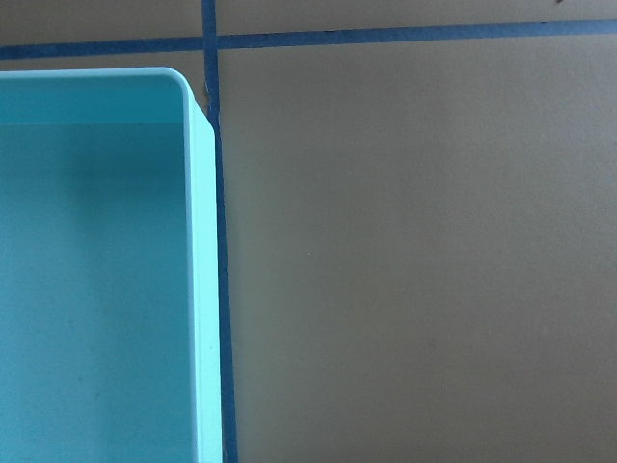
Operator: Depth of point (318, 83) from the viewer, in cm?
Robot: 33.6 cm or so.
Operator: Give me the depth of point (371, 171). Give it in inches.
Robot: Point (371, 171) sits about 13.4 in away.
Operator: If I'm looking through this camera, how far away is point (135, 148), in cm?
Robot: Roughly 33.7 cm.
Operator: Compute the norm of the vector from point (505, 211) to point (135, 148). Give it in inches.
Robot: Looks like 11.3 in.
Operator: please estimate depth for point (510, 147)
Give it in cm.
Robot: Around 34.0 cm.
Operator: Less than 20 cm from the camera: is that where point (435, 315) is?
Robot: No.
